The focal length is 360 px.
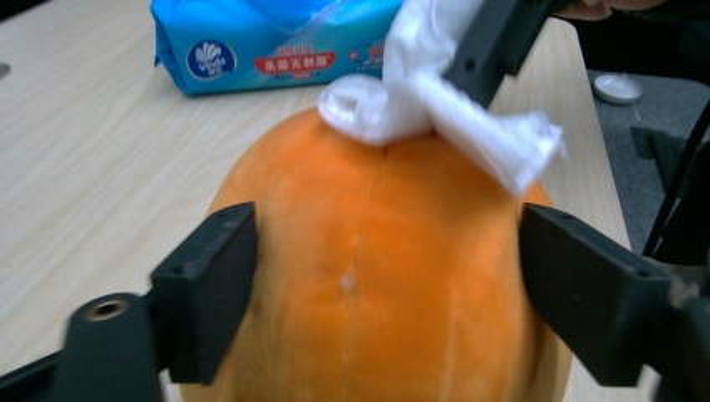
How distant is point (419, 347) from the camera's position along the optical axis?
0.068 meters

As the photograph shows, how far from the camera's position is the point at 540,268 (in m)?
0.082

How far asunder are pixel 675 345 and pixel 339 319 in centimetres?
5.6

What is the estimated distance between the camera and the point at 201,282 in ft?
0.201

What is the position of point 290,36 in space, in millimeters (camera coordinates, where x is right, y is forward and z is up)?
(-46, 261, 119)

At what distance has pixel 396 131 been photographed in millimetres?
92

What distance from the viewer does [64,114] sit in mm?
281

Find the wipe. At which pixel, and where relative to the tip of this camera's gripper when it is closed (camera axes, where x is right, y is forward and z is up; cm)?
[402,108], offset (0.2, -2.6, 3.0)

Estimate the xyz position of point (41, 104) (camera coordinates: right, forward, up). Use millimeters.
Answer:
(-253, 290, 78)

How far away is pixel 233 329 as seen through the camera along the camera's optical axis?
75mm

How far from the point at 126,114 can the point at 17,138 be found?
73 mm

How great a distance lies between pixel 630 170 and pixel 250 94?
1.268 metres

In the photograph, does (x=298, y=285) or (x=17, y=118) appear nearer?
(x=298, y=285)

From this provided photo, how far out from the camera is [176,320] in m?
0.061

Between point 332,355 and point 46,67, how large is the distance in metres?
0.410

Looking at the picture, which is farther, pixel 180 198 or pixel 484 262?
pixel 180 198

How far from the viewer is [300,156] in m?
0.090

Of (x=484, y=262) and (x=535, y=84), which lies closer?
(x=484, y=262)
